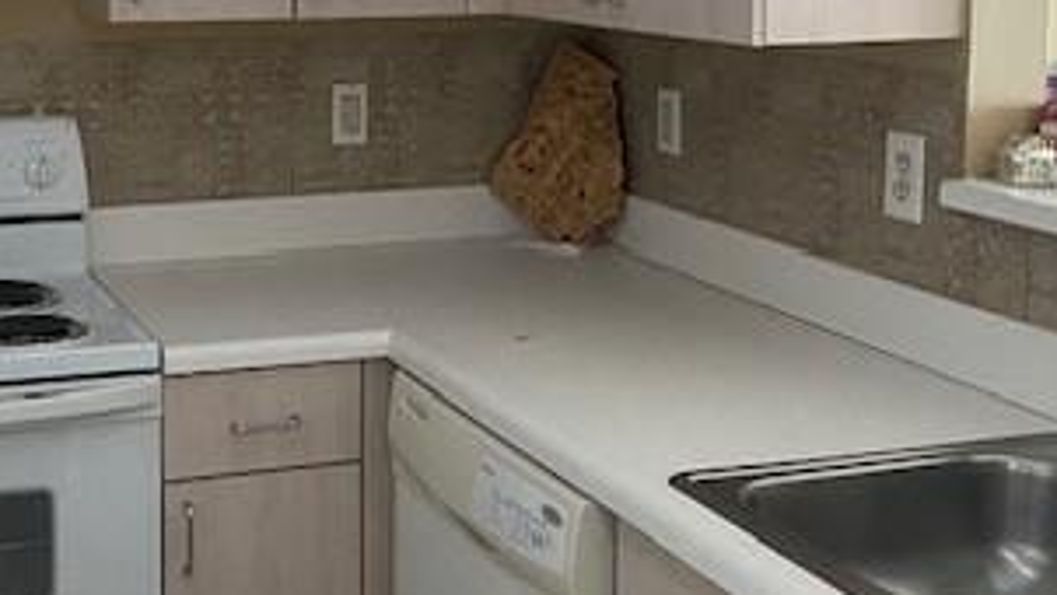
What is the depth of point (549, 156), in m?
3.154
